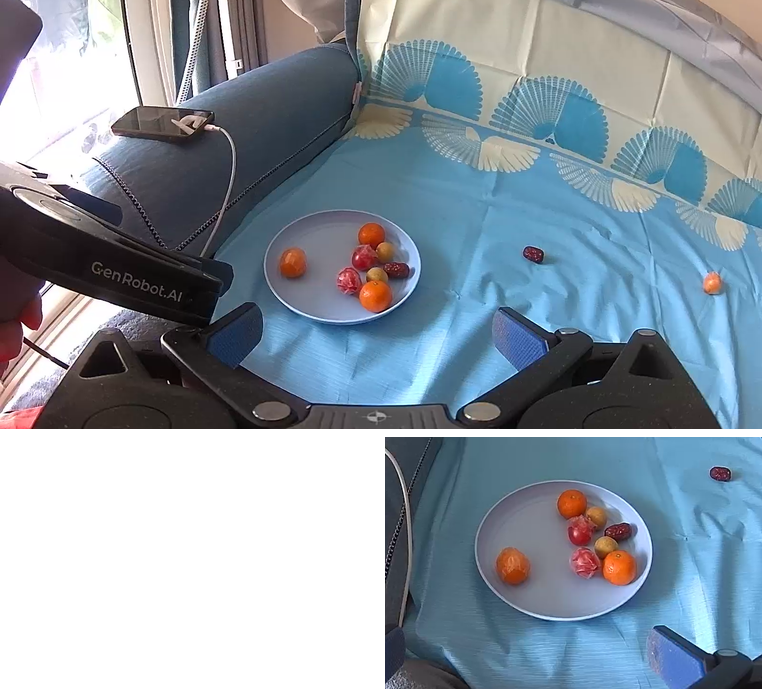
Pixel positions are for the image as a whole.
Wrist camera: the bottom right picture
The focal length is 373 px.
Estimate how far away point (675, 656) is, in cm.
11.4
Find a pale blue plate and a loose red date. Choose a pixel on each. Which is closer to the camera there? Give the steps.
Pale blue plate: at (519, 595), depth ~ 39.6 cm
Loose red date: at (720, 474), depth ~ 49.4 cm
Compare the depths: 39.6 < 49.4
Answer: pale blue plate
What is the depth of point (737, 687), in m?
0.078
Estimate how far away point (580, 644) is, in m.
0.364
